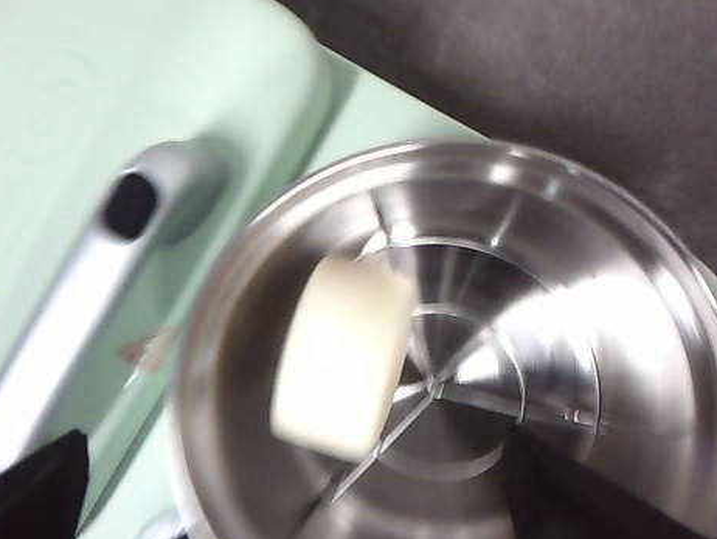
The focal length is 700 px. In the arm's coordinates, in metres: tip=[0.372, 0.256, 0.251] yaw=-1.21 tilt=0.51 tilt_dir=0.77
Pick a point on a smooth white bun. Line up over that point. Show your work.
Smooth white bun: pixel (342, 354)
Going straight down, the gripper lands at: (359, 410)
Gap right in the picture ≈ -0.003 m
Gap up in the picture ≈ 0.016 m
Picture right, in the arm's axes = (cos(yaw), sin(yaw)) = (cos(-1.21), sin(-1.21)) = (0.353, -0.936)
Picture up, in the arm's axes = (-sin(yaw), cos(yaw)) = (0.936, 0.353)
Move = gap right × picture right + gap up × picture up = -0.003 × (0.353, -0.936) + 0.016 × (0.936, 0.353) = (0.014, 0.008) m
Goal = tip + move = (0.372, 0.256) + (0.014, 0.008) = (0.386, 0.264) m
Length of the move = √(0.014² + 0.008²) = 0.016 m
Already lined up (within 0.02 m)? 0.016 < 0.02, so yes
